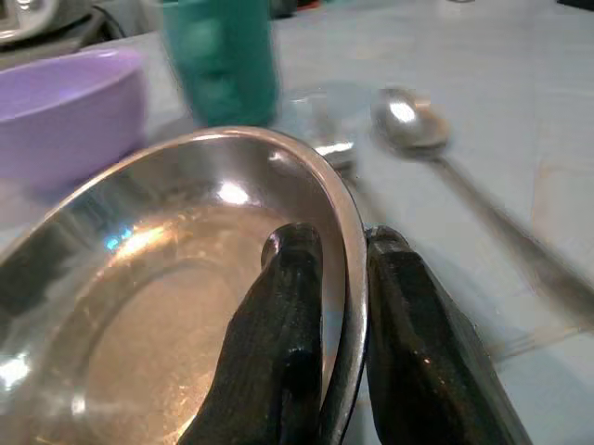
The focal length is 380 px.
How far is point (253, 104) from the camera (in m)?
0.259
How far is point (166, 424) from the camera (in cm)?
11.6
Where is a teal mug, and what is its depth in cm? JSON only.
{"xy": [224, 59], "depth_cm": 22.6}
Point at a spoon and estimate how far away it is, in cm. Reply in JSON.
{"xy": [419, 131], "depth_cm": 22.1}
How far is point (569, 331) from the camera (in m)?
0.131
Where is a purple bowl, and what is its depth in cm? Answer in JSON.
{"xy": [71, 117], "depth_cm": 21.1}
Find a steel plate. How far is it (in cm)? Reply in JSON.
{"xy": [176, 306], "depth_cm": 15.0}
